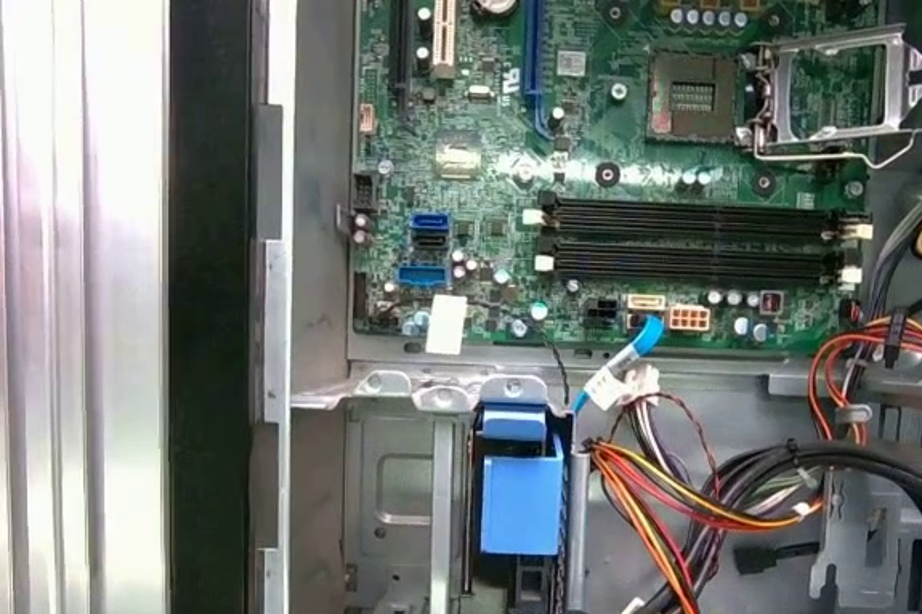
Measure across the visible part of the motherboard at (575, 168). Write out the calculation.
Actual size: about 24.2 cm
Edge pixels: (355, 161), (865, 178)
Size in the image = sqrt((865 - 355)^2 + (178 - 161)^2) = 510 px
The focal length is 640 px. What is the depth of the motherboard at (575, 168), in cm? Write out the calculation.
Depth = focal length * actual size / size in the image = 640 * 24.2 / 510 = 30.4 cm
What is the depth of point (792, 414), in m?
0.32
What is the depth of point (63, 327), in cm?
32.1
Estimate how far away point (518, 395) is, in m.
0.16
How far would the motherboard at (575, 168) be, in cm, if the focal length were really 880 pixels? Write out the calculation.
Depth = focal length * actual size / size in the image = 880 * 24.2 / 510 = 41.8 cm
